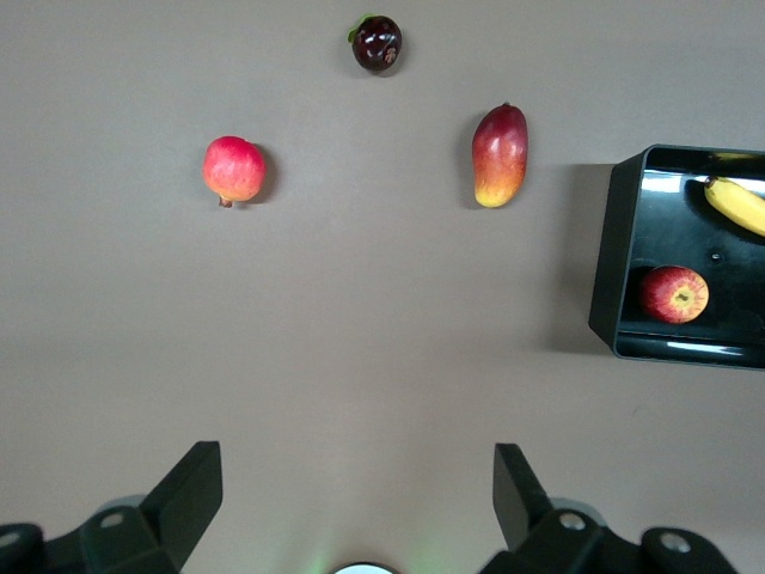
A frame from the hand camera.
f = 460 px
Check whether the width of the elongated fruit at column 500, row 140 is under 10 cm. yep
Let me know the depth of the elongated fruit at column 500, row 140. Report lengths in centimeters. 54.3 cm
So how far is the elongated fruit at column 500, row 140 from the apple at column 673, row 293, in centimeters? 28.1 cm
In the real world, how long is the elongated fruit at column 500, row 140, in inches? 4.7 in
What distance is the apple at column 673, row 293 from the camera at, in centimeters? 56.0 cm
